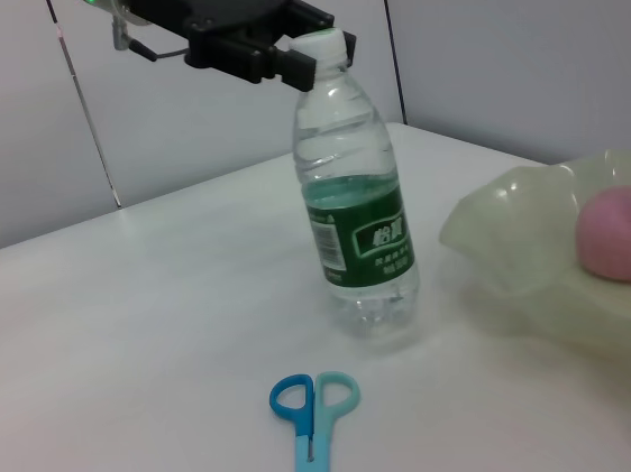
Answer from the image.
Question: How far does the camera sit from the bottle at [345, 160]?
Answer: Looking through the camera, the bottle at [345, 160] is about 39.2 cm away.

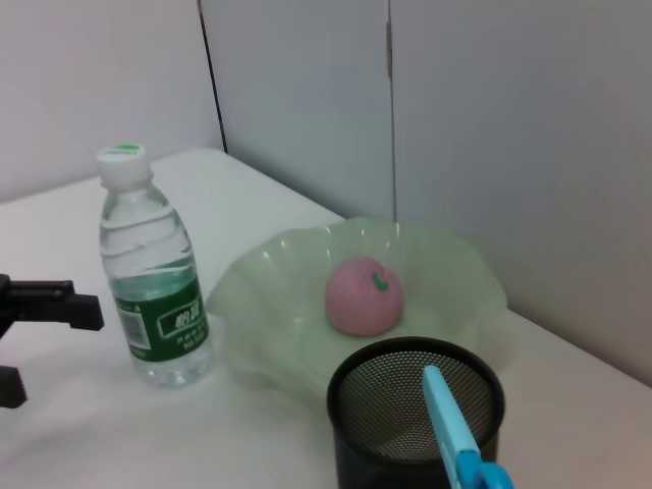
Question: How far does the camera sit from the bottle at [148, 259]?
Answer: Looking through the camera, the bottle at [148, 259] is about 41.1 cm away.

